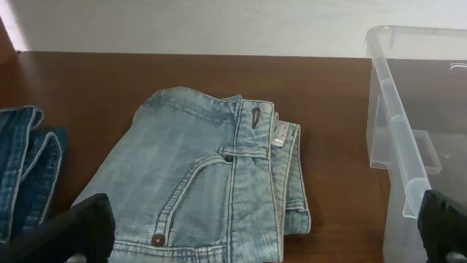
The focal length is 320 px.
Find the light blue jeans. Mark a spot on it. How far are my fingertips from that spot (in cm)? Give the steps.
Where the fingertips would meet: pixel (265, 209), depth ~ 9.5 cm
Light blue jeans: pixel (202, 185), depth ~ 28.8 cm
Ahead = object depth - fingertip depth = 28.8 - 9.5 = 19.3 cm
Right of the fingertips ~ -6.0 cm
Down from the fingertips ~ 4.6 cm
Total distance = sqrt(ahead**2 + right**2 + down**2) = sqrt(19.3**2 + (-6.0)**2 + 4.6**2) = 20.7 cm
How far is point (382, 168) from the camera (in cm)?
35.4
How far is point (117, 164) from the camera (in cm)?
30.0
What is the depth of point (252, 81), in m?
0.54
